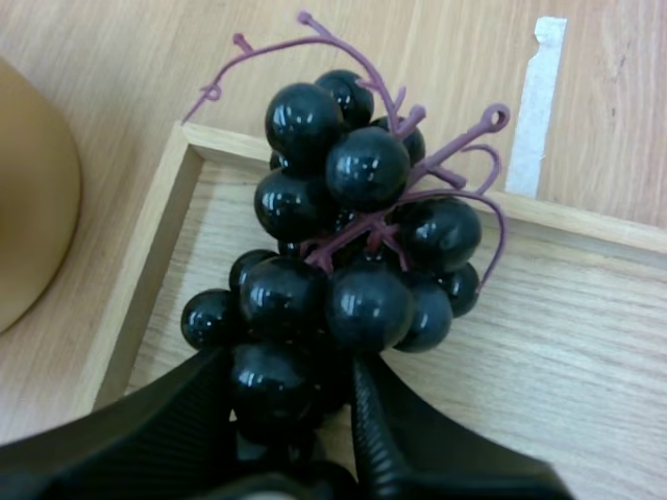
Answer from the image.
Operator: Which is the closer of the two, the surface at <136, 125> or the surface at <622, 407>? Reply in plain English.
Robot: That would be the surface at <622, 407>.
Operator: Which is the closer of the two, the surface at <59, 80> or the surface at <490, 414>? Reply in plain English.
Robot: That would be the surface at <490, 414>.
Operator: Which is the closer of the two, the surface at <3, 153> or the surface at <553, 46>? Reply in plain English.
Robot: That would be the surface at <3, 153>.
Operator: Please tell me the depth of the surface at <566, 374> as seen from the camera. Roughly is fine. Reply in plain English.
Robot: Roughly 13 cm from the viewpoint.
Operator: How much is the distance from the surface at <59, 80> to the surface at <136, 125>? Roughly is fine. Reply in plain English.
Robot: They're about 5 cm apart.
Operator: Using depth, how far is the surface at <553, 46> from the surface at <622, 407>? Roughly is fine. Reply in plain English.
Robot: ~14 cm
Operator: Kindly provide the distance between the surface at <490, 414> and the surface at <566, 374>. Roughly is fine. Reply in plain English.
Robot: Straight line: 3 cm.
